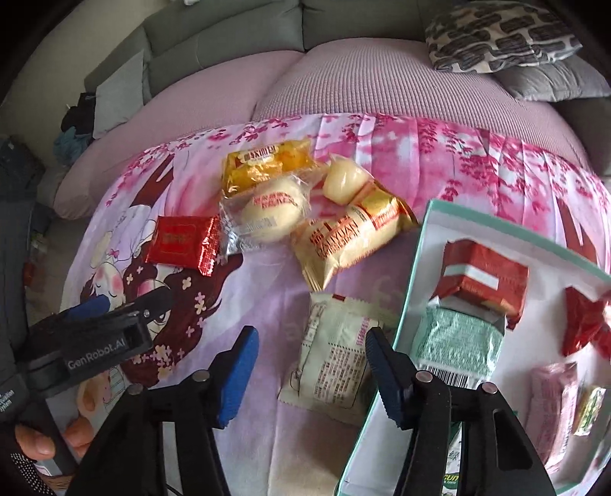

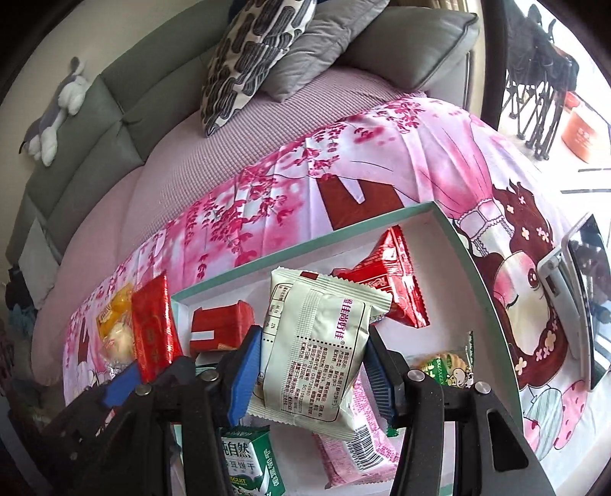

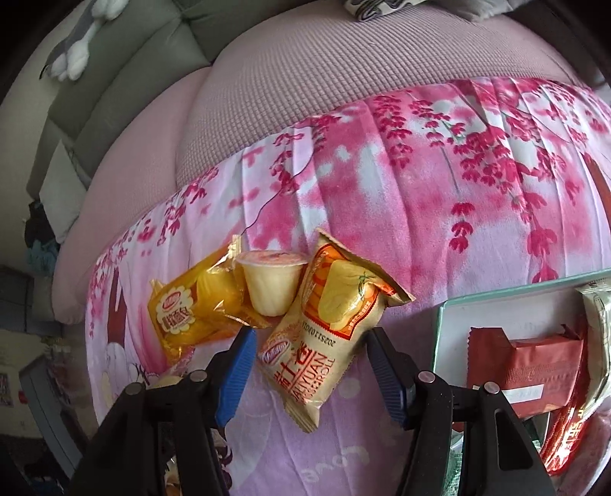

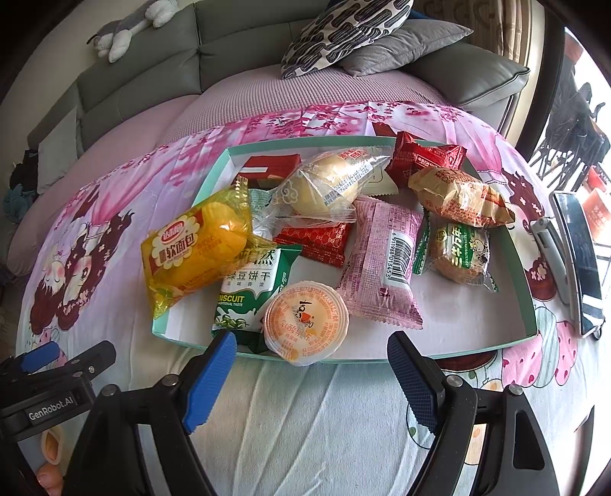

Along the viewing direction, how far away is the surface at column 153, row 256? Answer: 13.5 centimetres
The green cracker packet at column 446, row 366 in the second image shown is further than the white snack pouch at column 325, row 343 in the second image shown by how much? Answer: 2.7 centimetres
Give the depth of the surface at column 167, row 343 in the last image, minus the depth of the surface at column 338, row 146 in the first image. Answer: -7.6 centimetres
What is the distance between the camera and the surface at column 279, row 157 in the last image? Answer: 23.0 centimetres
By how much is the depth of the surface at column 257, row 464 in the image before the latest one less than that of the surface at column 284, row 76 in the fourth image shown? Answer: 29.1 centimetres
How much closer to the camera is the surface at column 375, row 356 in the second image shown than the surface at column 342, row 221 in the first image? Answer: 6.7 centimetres
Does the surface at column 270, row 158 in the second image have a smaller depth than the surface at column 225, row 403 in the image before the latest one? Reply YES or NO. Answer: NO
